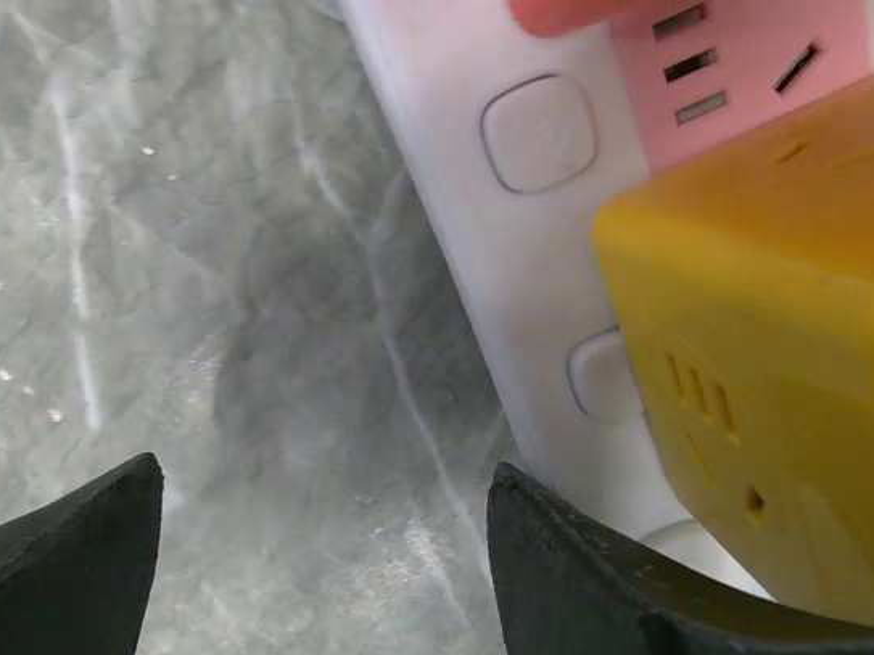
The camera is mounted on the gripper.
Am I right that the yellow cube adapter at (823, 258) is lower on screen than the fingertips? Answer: No.
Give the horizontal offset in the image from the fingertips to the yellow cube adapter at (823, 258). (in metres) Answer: From here, 0.052m to the right.
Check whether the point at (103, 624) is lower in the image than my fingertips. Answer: Yes.
